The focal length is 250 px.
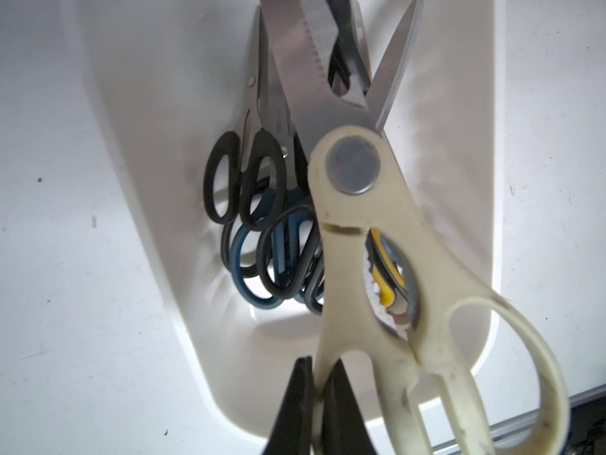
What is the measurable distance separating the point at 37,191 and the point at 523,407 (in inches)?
17.58

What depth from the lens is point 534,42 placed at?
0.162 m

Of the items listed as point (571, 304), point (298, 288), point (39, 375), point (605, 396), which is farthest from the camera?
point (605, 396)

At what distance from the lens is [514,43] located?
0.161 metres

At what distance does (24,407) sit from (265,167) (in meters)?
0.247

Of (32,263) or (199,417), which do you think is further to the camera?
(199,417)

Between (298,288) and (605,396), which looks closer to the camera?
(298,288)

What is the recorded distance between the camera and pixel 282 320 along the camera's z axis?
202 mm

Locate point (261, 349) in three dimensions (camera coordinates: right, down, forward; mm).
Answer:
(-32, 90, 205)

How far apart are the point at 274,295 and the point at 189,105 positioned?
11.9cm

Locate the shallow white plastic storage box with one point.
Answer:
(455, 197)

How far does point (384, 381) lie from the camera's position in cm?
7.8

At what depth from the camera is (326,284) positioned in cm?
7.6

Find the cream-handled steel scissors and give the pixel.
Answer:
(341, 256)

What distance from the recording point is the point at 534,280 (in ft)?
0.700

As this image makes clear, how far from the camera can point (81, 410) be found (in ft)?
0.689

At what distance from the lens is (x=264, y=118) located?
0.477 feet

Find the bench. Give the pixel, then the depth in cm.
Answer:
(38, 236), 17.3 cm

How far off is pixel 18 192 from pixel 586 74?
1.274 feet

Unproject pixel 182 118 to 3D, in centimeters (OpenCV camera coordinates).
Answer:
(-7.3, -6.2, 16.1)
